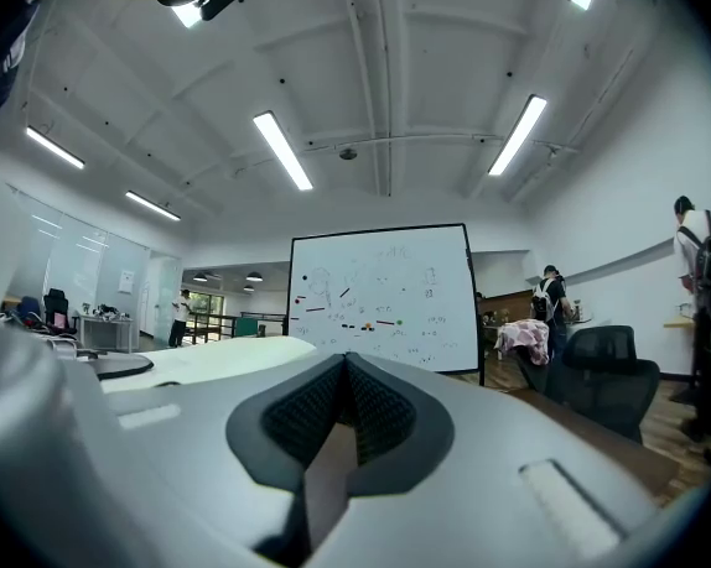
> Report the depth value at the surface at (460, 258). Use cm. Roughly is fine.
Close to 108 cm.
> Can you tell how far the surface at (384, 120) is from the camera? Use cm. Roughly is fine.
The surface at (384, 120) sits about 207 cm away.
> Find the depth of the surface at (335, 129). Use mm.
Its depth is about 2292 mm.
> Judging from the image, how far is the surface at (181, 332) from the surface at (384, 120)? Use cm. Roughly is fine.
It comes to 615 cm.
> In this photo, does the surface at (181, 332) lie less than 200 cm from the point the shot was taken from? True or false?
false
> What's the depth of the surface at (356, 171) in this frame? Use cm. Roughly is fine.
It's about 323 cm away.
